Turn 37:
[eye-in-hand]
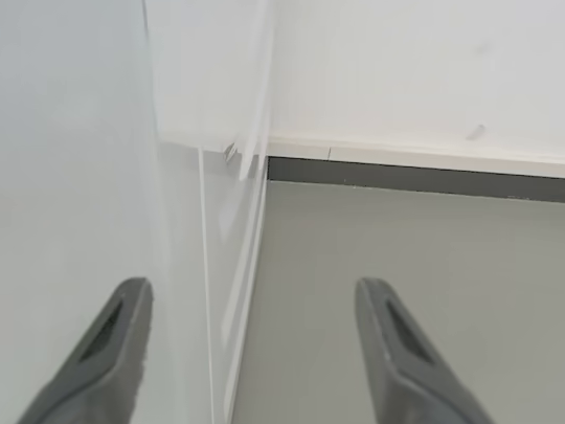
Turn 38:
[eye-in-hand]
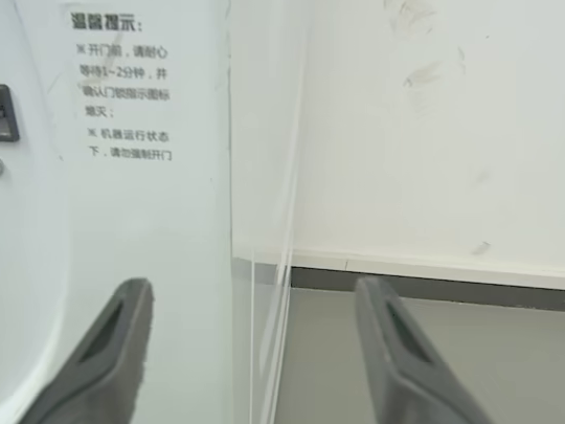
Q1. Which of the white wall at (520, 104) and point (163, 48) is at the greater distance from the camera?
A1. white wall at (520, 104)

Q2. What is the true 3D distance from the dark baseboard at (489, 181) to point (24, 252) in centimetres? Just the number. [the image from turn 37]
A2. 77.0

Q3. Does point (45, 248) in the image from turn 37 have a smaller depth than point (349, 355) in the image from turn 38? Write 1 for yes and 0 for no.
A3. 1

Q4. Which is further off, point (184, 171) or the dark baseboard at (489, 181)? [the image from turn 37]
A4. dark baseboard at (489, 181)

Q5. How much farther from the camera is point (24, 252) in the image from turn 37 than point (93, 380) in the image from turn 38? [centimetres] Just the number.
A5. 10.2

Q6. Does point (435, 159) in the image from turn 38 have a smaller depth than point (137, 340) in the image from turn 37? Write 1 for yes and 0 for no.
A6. 0

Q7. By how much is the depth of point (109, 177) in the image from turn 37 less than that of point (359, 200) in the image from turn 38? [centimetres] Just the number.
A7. 68.9

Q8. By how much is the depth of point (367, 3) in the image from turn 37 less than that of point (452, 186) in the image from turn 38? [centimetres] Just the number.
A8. 10.7

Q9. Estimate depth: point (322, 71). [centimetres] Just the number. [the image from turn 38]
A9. 76.8

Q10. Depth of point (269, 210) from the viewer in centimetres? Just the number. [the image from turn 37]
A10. 80.4

